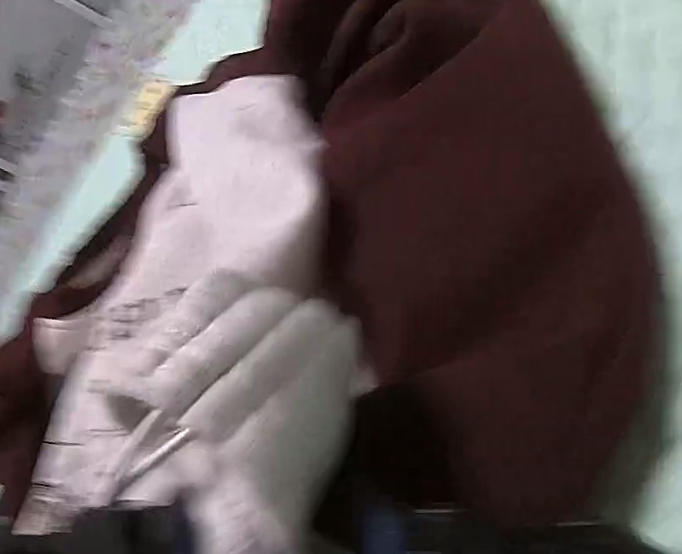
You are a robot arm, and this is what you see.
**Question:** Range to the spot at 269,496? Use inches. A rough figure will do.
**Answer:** The depth is 4 inches.

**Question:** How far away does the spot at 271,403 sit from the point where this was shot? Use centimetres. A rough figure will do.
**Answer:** Depth: 13 centimetres.

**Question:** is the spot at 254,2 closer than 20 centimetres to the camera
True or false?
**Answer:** false

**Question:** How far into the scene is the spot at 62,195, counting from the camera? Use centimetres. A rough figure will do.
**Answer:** I'd estimate 84 centimetres.

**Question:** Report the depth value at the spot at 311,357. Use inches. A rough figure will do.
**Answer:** Its depth is about 5 inches.

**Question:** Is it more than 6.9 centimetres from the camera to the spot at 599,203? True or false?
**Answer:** true

